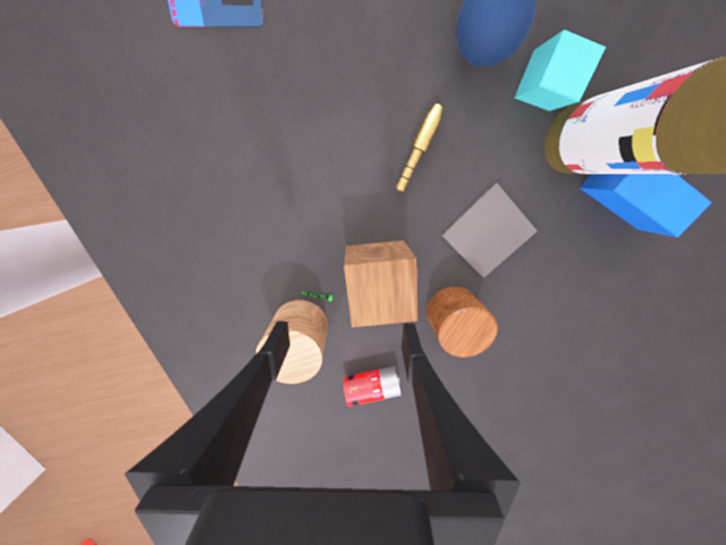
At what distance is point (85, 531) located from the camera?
1375 mm

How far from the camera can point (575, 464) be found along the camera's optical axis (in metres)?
0.319

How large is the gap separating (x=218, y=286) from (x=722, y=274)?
17.37 inches

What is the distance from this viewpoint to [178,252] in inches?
8.15

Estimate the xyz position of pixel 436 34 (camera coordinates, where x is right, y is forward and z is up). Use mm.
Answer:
(46, 162, 149)

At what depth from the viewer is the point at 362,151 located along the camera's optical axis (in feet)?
0.606

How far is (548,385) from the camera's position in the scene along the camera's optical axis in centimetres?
27.1

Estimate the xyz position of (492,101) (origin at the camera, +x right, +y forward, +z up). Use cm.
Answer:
(8.8, 17.6, 11.6)

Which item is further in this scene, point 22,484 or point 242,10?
point 22,484

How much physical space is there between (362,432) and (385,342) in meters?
0.121

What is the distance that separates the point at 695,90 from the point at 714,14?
13.6 cm

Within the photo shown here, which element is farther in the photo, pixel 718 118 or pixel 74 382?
pixel 74 382

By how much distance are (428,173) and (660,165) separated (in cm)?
11.8

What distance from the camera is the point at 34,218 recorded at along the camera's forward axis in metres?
0.791

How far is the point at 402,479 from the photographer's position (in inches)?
12.56

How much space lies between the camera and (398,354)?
0.250 metres

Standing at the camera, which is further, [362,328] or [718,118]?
[362,328]
